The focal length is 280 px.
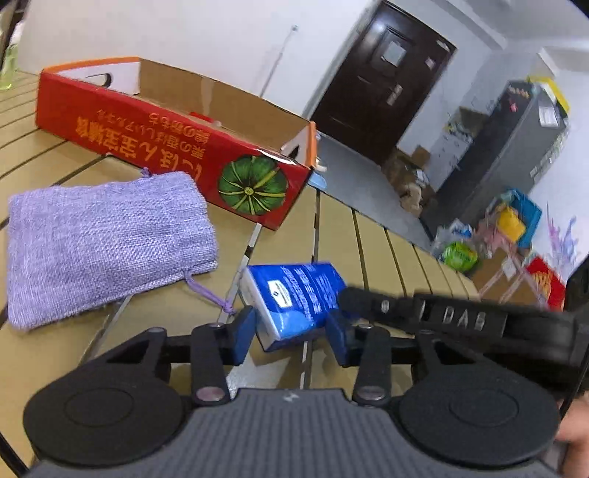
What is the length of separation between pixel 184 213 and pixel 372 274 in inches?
7.97

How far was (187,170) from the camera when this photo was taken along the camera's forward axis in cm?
22.1

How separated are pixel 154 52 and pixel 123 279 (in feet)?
5.554

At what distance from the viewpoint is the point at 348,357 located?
0.100 metres

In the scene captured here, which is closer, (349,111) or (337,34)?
(337,34)

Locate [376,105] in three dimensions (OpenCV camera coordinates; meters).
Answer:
(1.114, -1.895, 3.183)

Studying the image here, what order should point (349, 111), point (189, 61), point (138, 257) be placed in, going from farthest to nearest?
point (349, 111), point (189, 61), point (138, 257)

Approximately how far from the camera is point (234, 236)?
0.737 ft

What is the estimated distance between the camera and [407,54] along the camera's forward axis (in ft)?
8.861

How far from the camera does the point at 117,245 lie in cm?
12.9

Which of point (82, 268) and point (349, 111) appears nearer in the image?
point (82, 268)

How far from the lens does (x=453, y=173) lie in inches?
87.28

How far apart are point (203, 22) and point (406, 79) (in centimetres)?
289.1

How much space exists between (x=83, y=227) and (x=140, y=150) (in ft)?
0.404

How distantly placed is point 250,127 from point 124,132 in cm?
23.8

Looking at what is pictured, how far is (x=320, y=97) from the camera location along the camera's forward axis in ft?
10.593

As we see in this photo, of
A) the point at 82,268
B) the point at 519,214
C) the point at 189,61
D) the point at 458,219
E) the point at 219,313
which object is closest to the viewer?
the point at 82,268

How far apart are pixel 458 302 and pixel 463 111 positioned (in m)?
3.921

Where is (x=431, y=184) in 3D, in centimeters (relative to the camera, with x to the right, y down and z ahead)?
(167.1, -76.6, 296.2)

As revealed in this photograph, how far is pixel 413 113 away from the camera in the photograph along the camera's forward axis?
3.135 m

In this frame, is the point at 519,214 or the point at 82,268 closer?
the point at 82,268

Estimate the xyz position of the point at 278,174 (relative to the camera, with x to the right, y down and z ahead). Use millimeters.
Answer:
(-12, -60, 219)

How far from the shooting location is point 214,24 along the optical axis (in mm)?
1054
